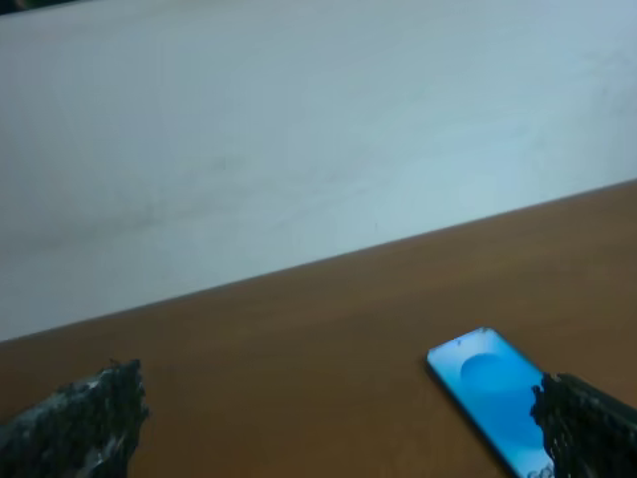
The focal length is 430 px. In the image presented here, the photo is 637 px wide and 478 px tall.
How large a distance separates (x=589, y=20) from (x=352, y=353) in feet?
1.781

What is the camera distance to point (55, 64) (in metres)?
0.512

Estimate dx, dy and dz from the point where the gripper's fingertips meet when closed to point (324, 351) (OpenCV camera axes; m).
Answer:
(0.001, 0.084, 0.360)

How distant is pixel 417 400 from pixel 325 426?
0.267 feet

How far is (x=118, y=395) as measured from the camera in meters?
0.090

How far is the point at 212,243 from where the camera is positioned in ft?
2.018

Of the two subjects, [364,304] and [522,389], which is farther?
[364,304]

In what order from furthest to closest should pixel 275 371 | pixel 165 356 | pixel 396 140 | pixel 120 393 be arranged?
pixel 396 140 > pixel 165 356 > pixel 275 371 > pixel 120 393

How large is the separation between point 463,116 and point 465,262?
204 millimetres

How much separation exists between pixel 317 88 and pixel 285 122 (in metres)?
0.060

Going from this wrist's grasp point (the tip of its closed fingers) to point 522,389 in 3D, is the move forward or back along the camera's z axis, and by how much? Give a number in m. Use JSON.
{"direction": "forward", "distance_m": 0.246}

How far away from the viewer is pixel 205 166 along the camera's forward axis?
0.573 meters

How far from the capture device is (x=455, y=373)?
14.65 inches

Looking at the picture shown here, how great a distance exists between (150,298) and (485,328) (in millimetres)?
460

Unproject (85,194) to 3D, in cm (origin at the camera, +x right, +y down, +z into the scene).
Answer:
(-29.6, -5.7, 57.0)

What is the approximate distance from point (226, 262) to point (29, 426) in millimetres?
565

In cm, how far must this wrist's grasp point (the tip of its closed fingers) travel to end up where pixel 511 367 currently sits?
32.2

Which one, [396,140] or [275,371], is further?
[396,140]

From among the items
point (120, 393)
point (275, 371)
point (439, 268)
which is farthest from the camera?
point (439, 268)

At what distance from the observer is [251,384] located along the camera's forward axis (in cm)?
43.5

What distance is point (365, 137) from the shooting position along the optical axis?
1.909 feet

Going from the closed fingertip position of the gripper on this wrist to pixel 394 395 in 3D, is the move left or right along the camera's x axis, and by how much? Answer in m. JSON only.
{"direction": "right", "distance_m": 0.062}

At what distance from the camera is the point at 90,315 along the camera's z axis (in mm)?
636

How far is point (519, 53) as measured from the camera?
22.08 inches

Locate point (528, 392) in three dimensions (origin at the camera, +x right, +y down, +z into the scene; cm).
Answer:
(17.1, 12.4, 33.6)

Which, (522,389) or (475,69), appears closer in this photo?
(522,389)

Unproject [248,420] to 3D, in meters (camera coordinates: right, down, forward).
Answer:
(-0.062, 0.164, 0.394)
